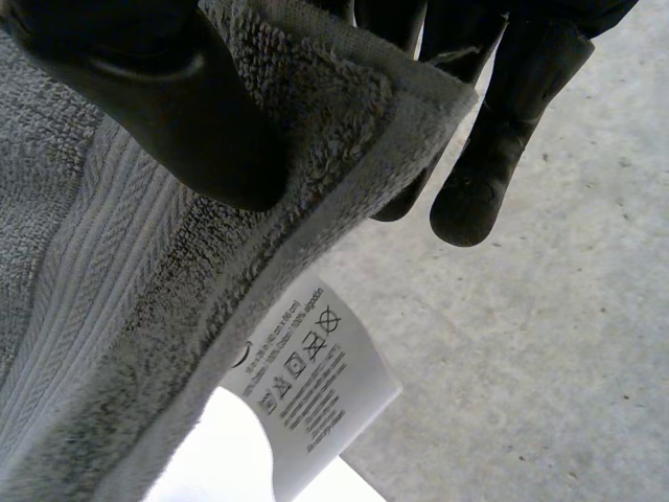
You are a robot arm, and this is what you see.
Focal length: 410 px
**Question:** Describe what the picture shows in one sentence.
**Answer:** Black robotic fingers hold the edge of a grey towel with a white care label hanging from it, above a pale, speckled concrete-like surface.

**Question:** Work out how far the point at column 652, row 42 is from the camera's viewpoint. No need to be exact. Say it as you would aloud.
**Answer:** sixty centimetres

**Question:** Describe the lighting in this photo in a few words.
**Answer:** Bright background, with the gripper in shadow.

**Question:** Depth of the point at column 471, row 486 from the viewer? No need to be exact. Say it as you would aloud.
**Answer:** sixty-six centimetres

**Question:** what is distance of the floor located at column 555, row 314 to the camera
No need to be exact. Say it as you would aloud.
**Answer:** sixty-three centimetres

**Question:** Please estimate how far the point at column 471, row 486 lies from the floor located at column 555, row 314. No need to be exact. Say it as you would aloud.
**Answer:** thirty-one centimetres

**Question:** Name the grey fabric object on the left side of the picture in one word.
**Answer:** Towel

